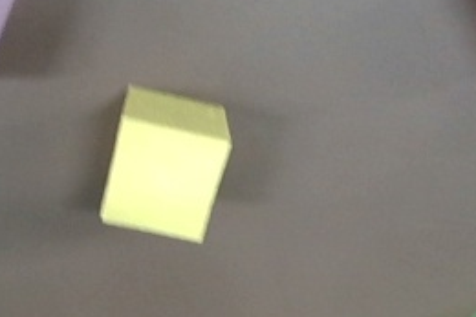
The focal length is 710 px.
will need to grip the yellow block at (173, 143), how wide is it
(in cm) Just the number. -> 5.9
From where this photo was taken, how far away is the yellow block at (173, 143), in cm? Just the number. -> 38.1
